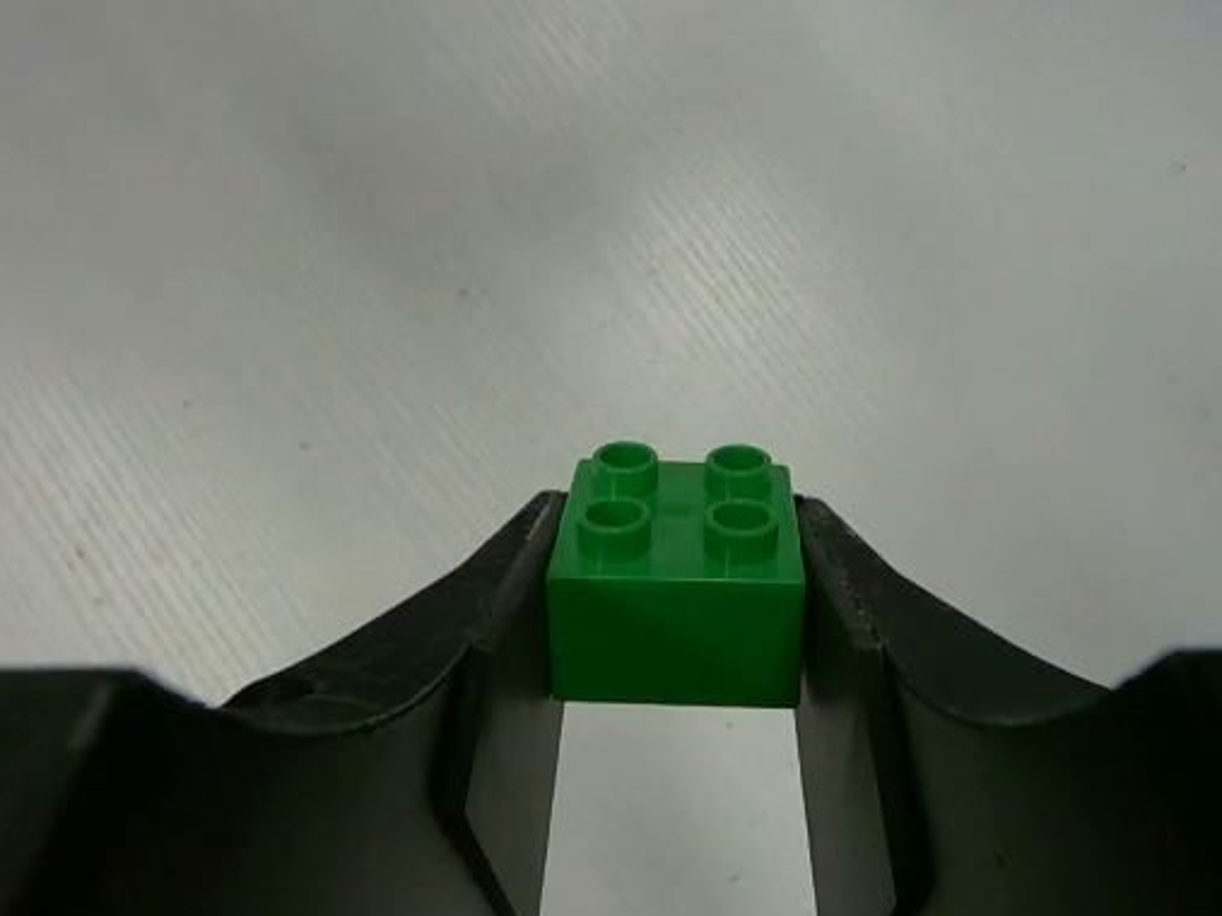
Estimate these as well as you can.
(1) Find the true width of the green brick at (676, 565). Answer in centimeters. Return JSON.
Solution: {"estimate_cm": 3.1}
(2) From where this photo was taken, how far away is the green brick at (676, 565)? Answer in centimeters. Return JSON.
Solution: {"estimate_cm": 11.6}
